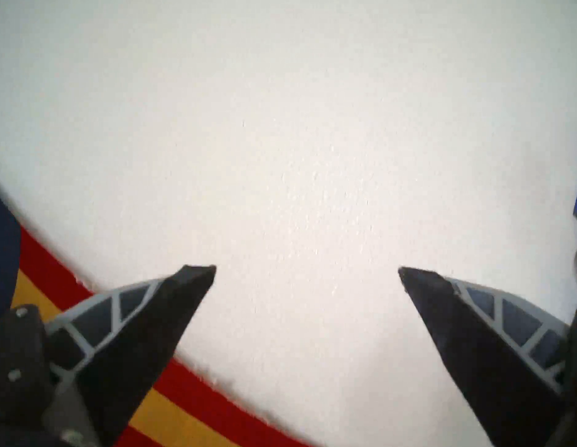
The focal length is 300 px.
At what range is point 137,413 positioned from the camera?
29.7 centimetres

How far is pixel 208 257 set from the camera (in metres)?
0.327

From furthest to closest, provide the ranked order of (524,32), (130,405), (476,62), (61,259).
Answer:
1. (524,32)
2. (476,62)
3. (61,259)
4. (130,405)

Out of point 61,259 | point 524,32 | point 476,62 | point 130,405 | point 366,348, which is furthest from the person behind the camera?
point 524,32

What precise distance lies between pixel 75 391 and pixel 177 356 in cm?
28.9

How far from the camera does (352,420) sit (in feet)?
1.123

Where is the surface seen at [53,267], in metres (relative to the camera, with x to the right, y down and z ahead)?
(-0.242, 0.049, 0.289)

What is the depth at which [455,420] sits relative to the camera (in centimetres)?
36.4

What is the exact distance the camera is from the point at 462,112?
0.398 meters

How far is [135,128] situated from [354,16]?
0.331m

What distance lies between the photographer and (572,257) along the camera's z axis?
0.419 meters

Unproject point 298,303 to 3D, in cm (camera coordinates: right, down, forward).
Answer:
(1.1, 9.1, 34.1)

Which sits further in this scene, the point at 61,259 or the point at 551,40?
the point at 551,40

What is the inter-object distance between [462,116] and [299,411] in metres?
0.447

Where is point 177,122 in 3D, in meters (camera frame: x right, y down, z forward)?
(-0.127, -0.114, 0.330)

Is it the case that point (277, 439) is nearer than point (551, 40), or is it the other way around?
point (277, 439)

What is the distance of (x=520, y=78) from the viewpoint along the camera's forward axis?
1.405 feet

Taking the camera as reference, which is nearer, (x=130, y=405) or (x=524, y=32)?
(x=130, y=405)

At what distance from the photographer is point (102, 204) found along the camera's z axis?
31.2 centimetres

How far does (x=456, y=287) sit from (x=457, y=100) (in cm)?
42.2

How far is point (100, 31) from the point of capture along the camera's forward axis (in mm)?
319

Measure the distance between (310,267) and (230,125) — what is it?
19.0 centimetres

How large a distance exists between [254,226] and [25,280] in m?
0.252
